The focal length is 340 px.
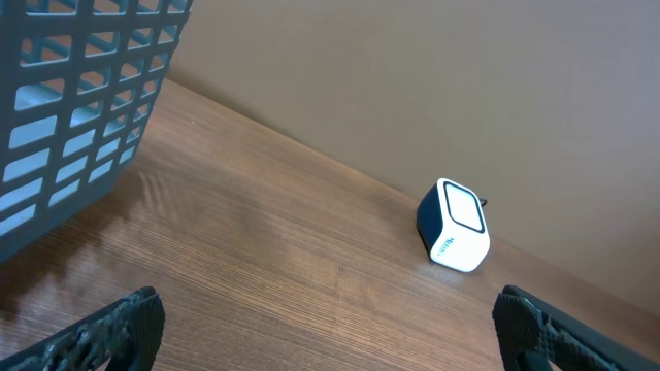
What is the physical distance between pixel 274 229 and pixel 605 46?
22.73 inches

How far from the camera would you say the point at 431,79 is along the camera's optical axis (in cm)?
56.0

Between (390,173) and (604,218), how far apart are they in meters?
0.446

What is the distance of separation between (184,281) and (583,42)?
0.646 meters

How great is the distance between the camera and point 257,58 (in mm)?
563

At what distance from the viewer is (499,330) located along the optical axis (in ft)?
0.305

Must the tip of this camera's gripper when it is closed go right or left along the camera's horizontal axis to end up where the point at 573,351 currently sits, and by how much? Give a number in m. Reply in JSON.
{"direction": "right", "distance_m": 0.048}

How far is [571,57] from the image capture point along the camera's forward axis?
528mm

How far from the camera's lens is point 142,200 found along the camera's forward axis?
0.332 m

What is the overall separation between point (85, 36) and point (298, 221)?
301 mm

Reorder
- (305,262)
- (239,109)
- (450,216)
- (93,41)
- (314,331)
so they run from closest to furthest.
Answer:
(93,41), (314,331), (305,262), (450,216), (239,109)

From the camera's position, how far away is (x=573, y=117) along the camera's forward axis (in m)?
0.574

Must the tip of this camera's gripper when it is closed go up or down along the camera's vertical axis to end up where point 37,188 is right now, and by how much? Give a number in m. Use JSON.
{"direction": "up", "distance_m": 0.033}

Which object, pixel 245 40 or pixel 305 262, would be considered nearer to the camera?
pixel 305 262

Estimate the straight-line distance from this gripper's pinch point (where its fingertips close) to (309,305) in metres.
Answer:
0.245

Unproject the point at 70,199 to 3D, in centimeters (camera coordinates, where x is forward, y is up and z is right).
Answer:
(24.7, -1.0, -19.4)

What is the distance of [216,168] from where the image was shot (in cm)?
43.4

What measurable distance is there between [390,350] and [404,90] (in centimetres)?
41.4

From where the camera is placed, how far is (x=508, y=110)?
1.890 ft

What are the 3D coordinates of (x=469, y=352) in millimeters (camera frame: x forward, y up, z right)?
(377, -189, 158)

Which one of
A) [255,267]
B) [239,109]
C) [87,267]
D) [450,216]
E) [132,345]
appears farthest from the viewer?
[239,109]

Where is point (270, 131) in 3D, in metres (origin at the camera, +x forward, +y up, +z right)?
(0.604, 0.099, -0.108)

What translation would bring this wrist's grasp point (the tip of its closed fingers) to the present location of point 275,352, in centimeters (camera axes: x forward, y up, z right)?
(17.4, -10.1, -4.3)

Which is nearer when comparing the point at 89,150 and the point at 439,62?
the point at 89,150

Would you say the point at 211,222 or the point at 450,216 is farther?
the point at 450,216

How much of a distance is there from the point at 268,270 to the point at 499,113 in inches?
18.90

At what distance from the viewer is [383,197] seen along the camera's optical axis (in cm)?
60.0
